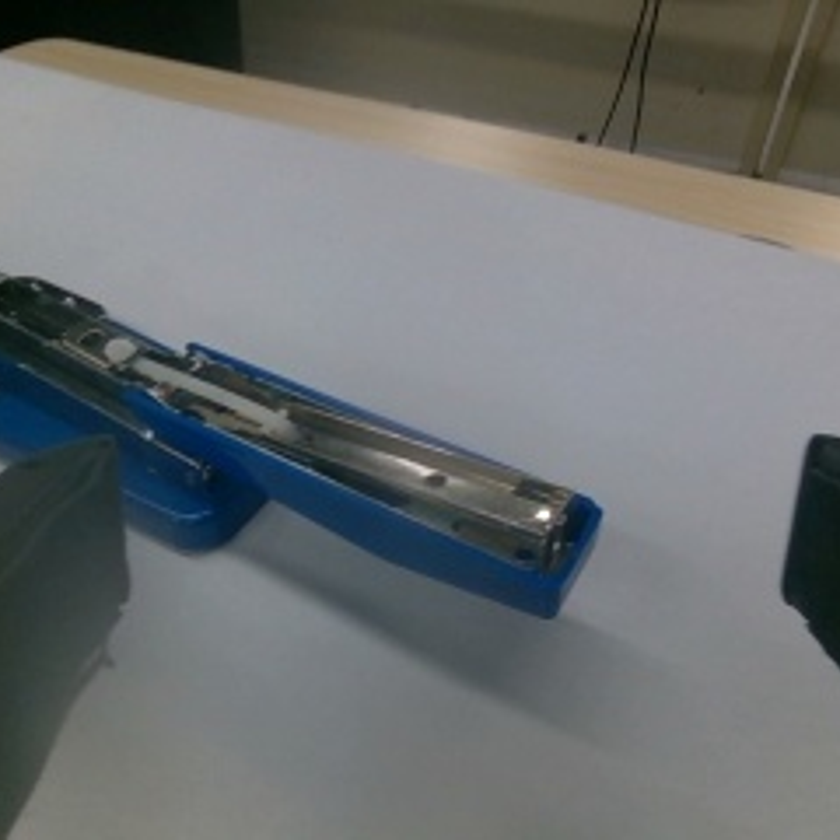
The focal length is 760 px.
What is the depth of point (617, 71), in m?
1.268
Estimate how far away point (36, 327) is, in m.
0.210
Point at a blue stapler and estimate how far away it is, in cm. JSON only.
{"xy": [33, 376], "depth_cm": 20.7}
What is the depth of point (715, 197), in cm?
36.0
